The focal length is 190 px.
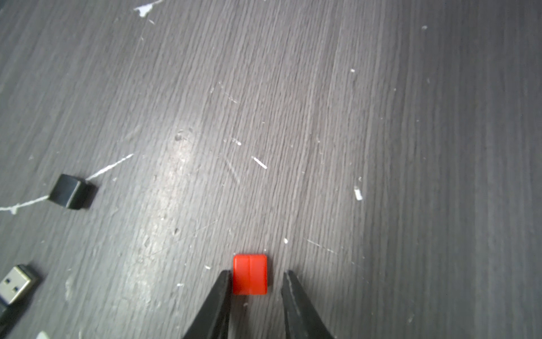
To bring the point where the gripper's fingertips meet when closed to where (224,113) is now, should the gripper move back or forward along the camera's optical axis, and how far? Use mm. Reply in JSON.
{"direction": "forward", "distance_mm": 20}

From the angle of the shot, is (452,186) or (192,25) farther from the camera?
(192,25)

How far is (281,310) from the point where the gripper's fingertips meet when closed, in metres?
0.017

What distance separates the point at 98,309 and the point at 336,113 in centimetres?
16.3

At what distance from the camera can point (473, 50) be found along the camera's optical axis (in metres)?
0.121

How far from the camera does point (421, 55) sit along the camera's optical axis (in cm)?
12.1

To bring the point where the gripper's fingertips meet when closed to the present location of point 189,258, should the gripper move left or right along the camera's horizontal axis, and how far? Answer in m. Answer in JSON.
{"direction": "left", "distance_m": 0.038}

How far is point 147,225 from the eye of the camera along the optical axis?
104mm

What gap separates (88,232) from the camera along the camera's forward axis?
0.341 feet

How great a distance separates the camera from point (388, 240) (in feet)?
0.332

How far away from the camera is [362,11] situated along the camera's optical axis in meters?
0.128

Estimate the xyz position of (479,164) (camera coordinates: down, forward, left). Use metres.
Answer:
(-0.004, 0.108, -0.125)

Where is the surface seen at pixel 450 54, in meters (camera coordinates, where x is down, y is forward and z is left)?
(-0.069, 0.121, -0.121)

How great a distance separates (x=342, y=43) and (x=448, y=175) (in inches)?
3.83

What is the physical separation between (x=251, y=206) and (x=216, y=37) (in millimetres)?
105

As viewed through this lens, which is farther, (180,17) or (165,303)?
(180,17)

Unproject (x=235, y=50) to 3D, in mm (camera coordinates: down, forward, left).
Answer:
(-73, 123, 16)

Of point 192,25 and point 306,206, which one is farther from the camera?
point 192,25

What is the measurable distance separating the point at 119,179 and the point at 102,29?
9.8 centimetres

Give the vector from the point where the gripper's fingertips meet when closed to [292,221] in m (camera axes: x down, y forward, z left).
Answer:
(-0.025, 0.008, -0.017)

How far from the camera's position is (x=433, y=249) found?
0.329 feet

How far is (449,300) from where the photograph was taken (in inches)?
3.77

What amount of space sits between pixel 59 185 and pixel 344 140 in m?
0.160

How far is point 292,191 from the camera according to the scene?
10.7 centimetres

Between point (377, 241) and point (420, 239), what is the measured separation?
0.023 metres
